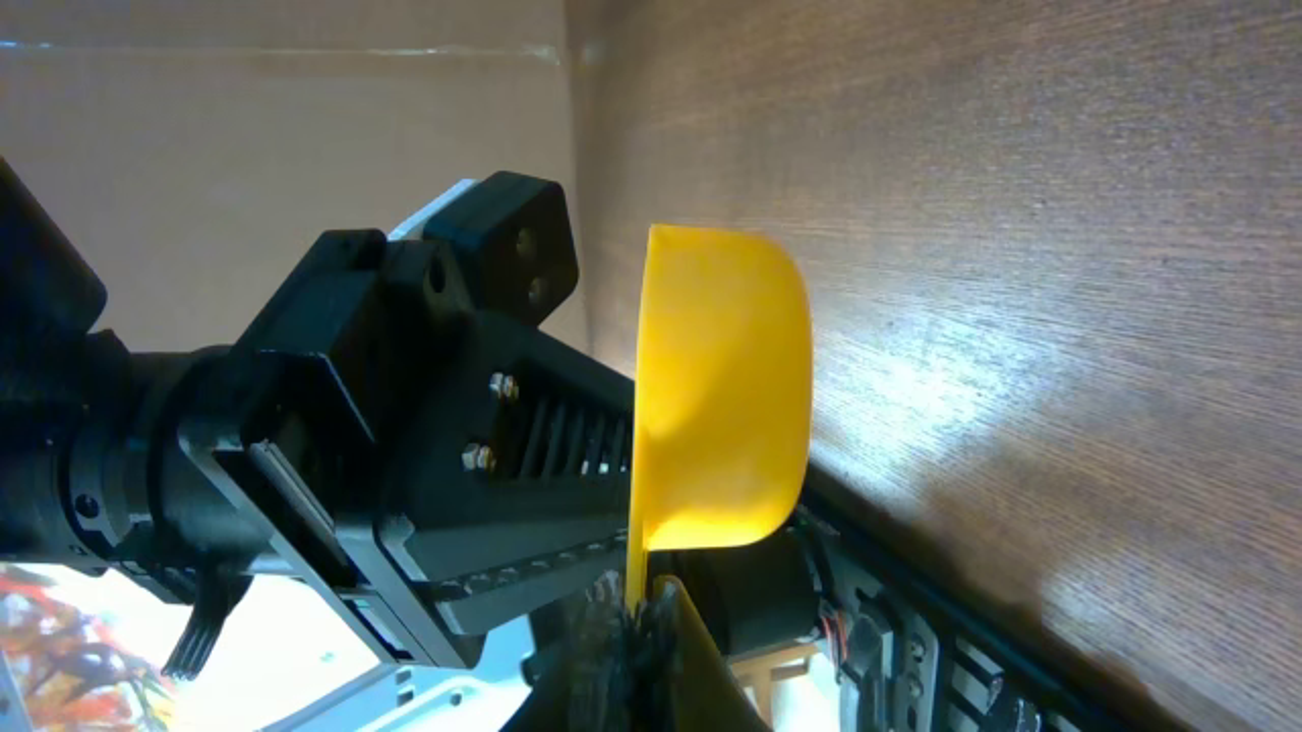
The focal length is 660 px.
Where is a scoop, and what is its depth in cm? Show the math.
Position in the image: (725, 352)
Opposite edges: (715, 546), (731, 233)
Size in pixels = √((731 − 715)² + (546 − 233)²) = 313 px
Actual size ≈ 5.3 cm
Distance = focal length × actual size / size in pixels = 660 × 5.3 / 313 = 11.2 cm
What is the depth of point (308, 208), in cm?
74.3
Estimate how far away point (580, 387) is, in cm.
15.5
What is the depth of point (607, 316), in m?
0.77
